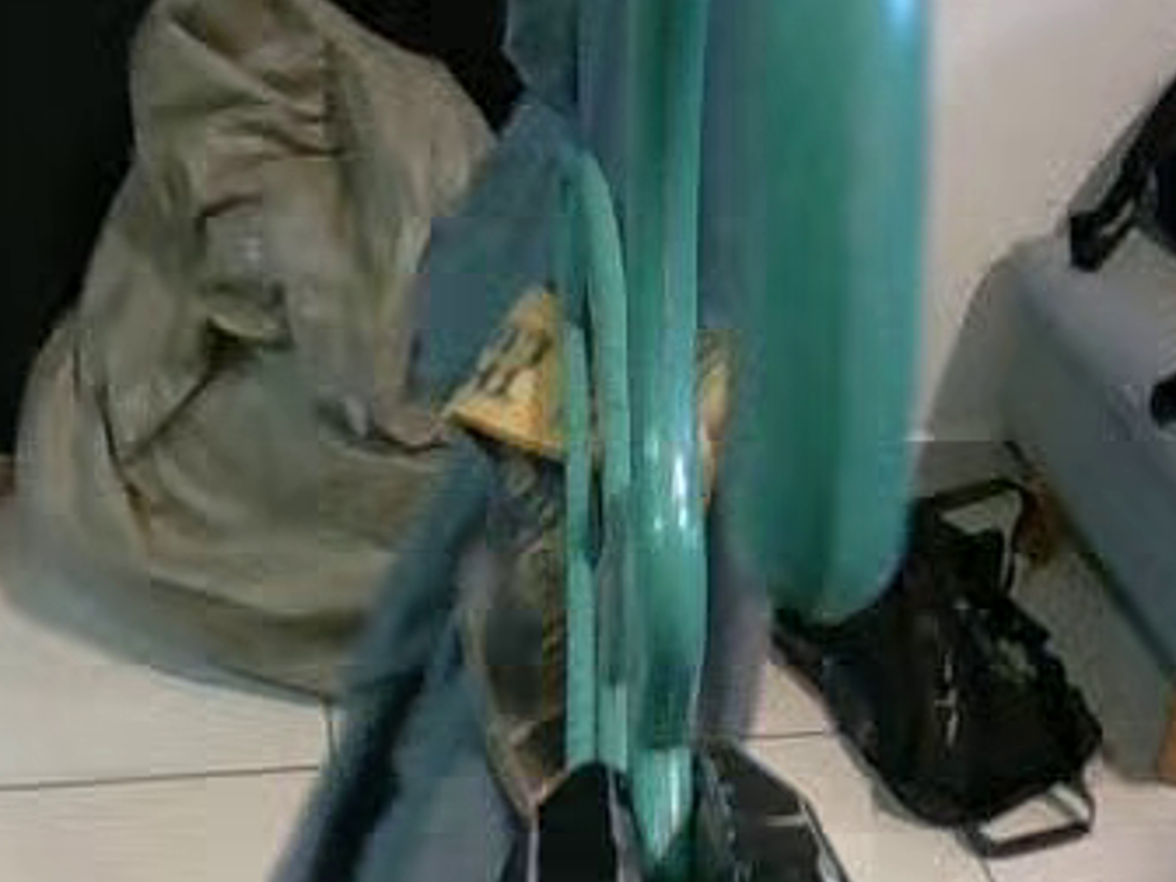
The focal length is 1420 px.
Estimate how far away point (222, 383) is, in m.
1.08
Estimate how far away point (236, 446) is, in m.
1.10
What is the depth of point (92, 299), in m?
1.13
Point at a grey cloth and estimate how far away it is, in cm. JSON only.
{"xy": [229, 432], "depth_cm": 109.9}
